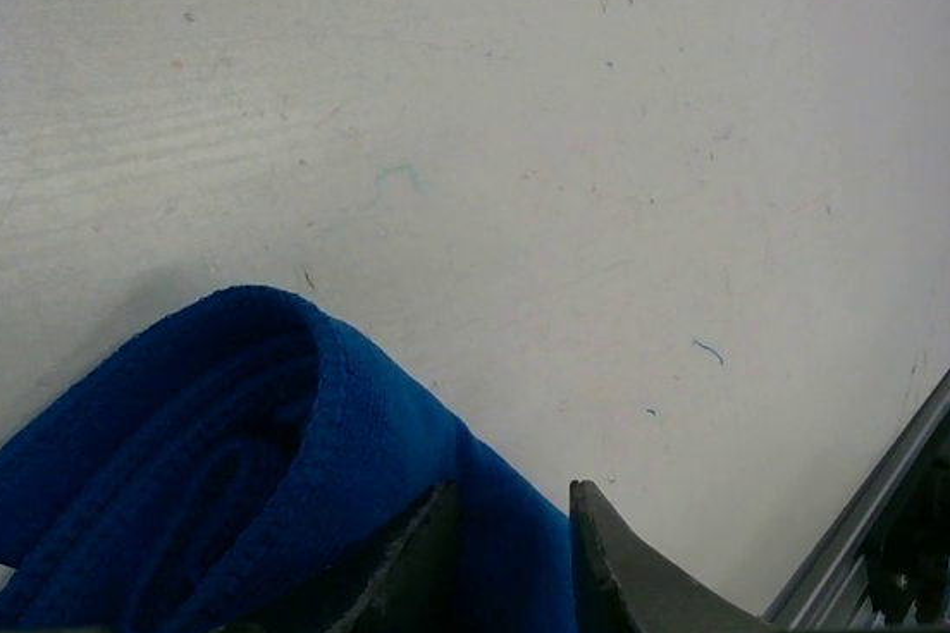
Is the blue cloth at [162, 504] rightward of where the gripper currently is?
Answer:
no
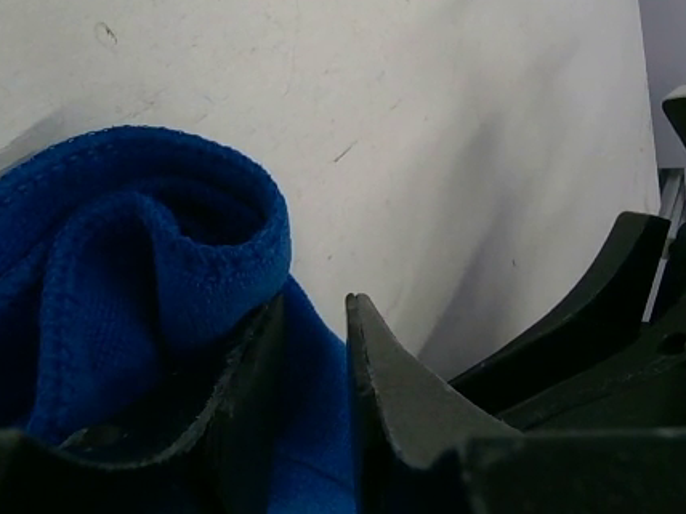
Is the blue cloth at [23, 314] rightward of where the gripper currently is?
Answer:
no
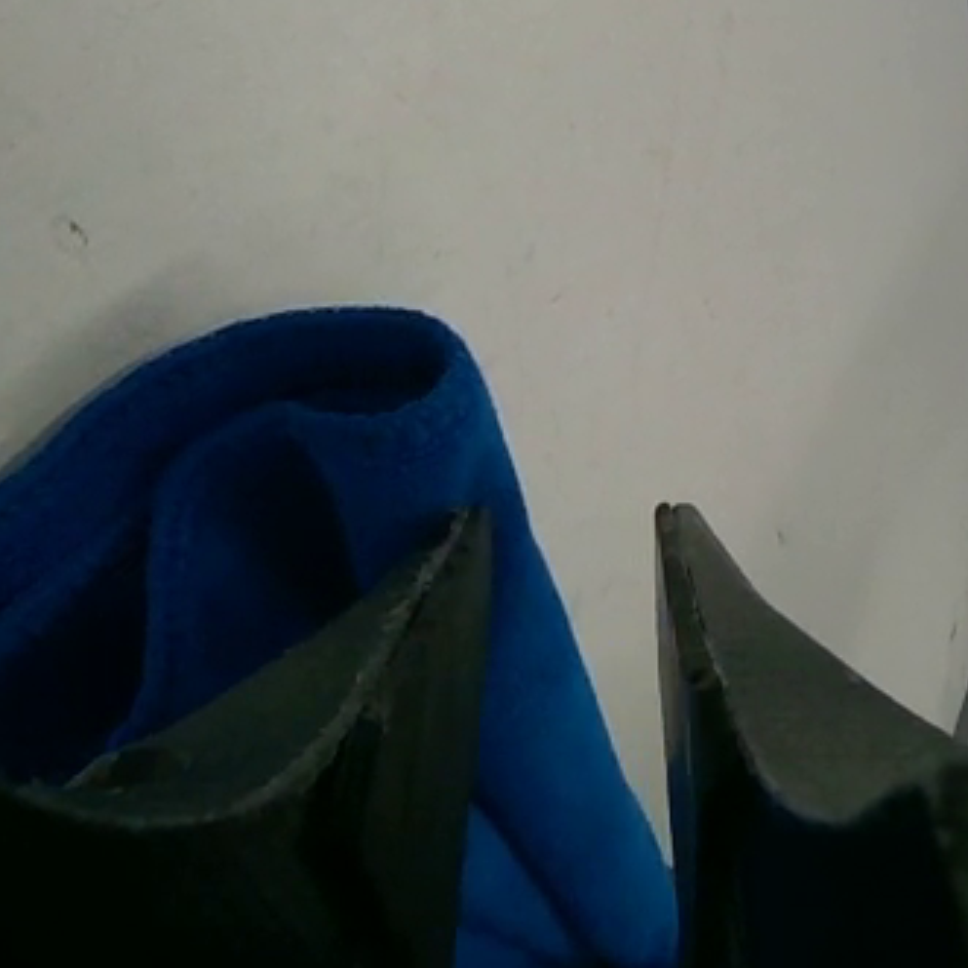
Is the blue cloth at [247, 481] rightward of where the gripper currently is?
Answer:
no
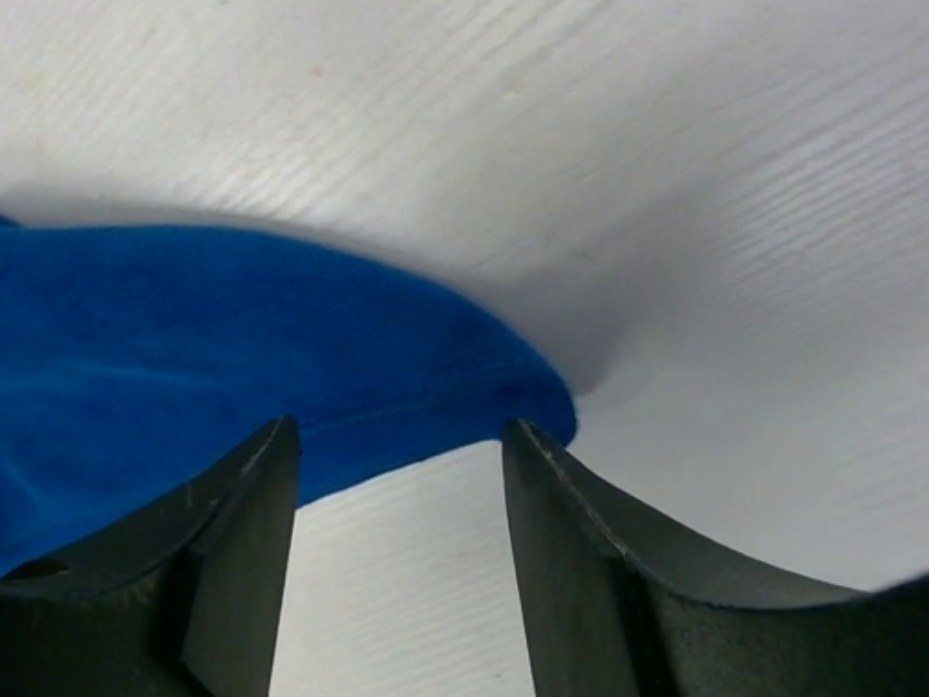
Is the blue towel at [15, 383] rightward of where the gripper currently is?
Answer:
no
